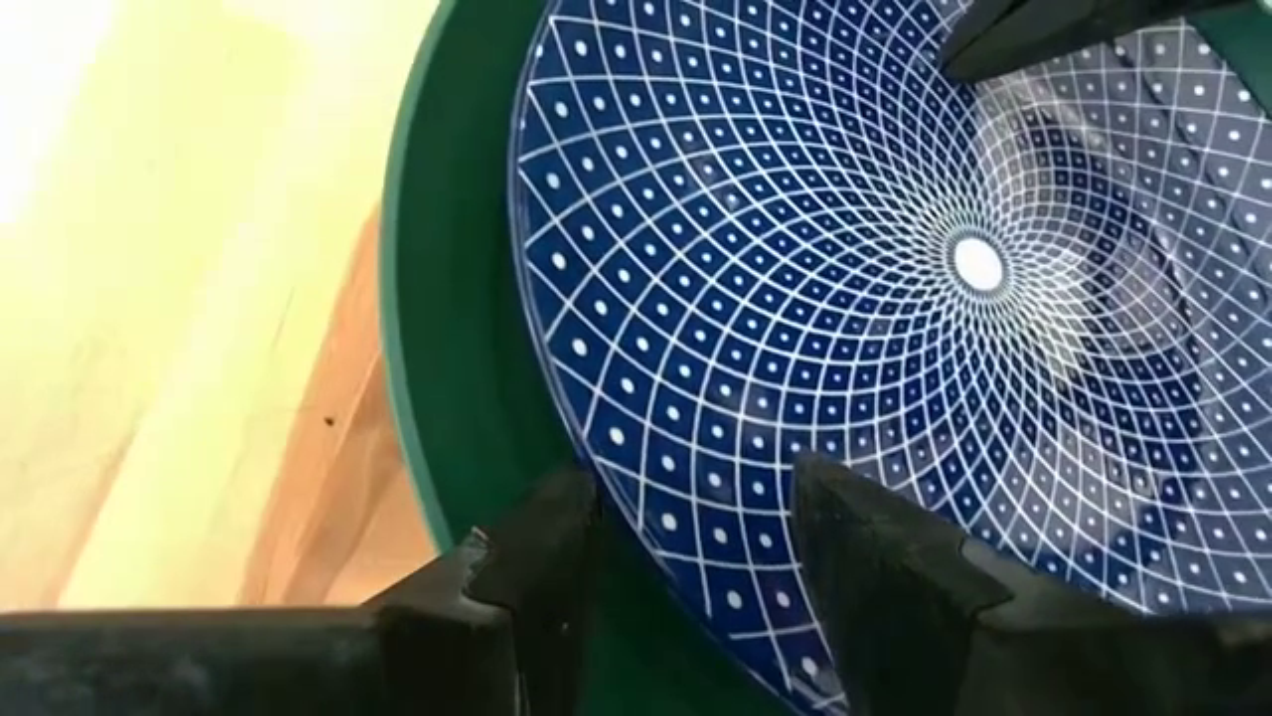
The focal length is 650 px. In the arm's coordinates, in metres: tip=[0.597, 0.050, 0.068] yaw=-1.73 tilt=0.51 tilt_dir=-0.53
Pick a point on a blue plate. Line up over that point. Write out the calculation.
Blue plate: pixel (895, 269)
Where the gripper would land: (689, 473)
Offset right in the image ≈ 0.056 m
Offset up in the image ≈ 0.046 m
Image right, in the arm's axes = (cos(yaw), sin(yaw)) = (cos(-1.73), sin(-1.73)) = (-0.159, -0.987)
Image up, in the arm's axes = (-sin(yaw), cos(yaw)) = (0.987, -0.159)
Move = offset right · image right + offset up · image up = 0.056 · (-0.159, -0.987) + 0.046 · (0.987, -0.159) = (0.036, -0.063) m
Target = tip + move = (0.597, 0.050) + (0.036, -0.063) = (0.633, -0.013) m
Distance to move = √(0.036² + (-0.063)²) = 0.073 m
Lined up to begin with (within 0.02 m)? 0.073 ≥ 0.02, so no
